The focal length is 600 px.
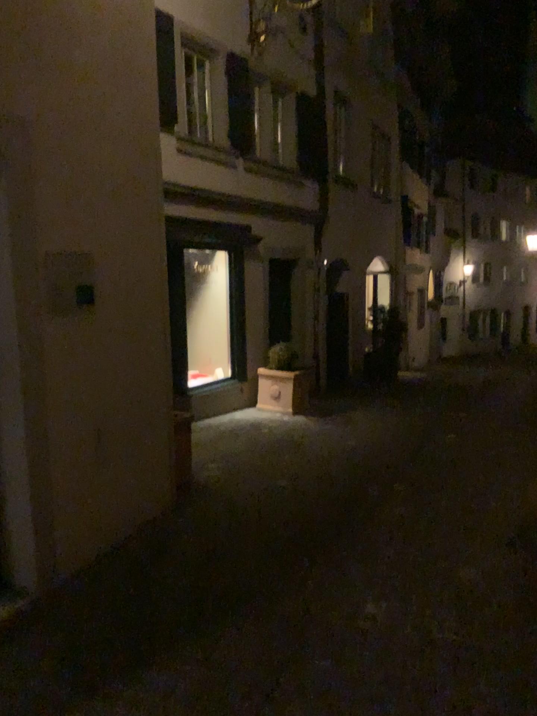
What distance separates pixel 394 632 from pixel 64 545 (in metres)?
1.72

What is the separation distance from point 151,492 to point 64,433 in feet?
3.60

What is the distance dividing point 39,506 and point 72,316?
973mm

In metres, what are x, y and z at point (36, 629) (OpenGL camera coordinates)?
(-1.07, -1.30, -2.78)

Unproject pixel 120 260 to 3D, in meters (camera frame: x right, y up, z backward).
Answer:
(-0.88, 0.54, -3.58)

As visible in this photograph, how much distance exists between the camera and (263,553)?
3672 millimetres

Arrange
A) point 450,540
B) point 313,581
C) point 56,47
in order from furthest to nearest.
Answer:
point 450,540
point 313,581
point 56,47

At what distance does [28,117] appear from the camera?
111 inches

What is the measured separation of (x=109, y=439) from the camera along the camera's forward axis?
139 inches

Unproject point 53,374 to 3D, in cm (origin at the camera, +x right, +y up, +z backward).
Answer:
(-107, -12, -300)

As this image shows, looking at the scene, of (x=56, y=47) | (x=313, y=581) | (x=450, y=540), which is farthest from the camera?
(x=450, y=540)

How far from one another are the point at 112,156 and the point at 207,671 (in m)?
2.74

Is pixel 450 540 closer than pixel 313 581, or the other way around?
pixel 313 581

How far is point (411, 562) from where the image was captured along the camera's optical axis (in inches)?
140

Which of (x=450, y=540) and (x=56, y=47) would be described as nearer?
(x=56, y=47)

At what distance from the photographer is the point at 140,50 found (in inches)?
148

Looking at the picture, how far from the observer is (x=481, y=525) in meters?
4.11

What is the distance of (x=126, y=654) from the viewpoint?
103 inches

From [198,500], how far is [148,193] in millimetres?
2319

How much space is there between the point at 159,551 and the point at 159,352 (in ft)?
4.17

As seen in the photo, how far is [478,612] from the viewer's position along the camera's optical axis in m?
2.96

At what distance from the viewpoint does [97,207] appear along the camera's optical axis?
132 inches

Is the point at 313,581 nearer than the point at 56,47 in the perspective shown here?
No
